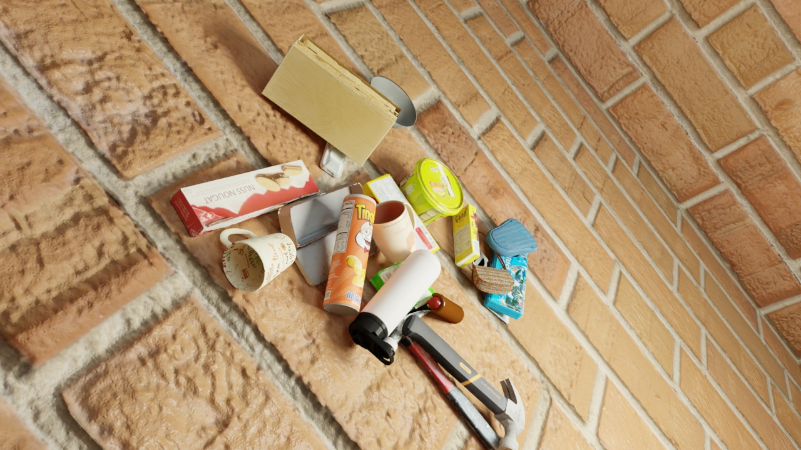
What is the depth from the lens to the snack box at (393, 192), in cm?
122.0
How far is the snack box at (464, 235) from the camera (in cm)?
135.3
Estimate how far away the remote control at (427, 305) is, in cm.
117.1
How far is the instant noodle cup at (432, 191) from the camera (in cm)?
129.6
